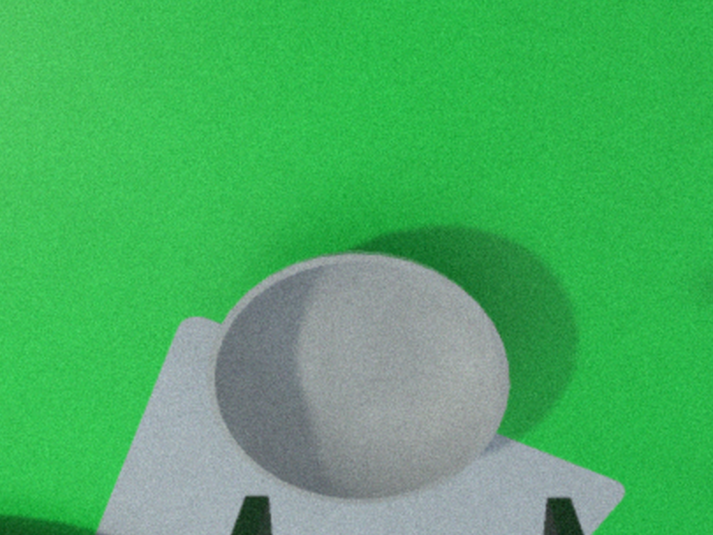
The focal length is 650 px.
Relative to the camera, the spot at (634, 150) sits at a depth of 9.6 inches.
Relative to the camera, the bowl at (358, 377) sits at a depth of 11.2 inches.
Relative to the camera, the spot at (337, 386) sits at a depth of 11.3 inches.
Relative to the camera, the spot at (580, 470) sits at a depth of 12.1 inches.
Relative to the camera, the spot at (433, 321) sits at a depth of 10.7 inches.
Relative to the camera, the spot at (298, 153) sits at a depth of 9.9 inches.
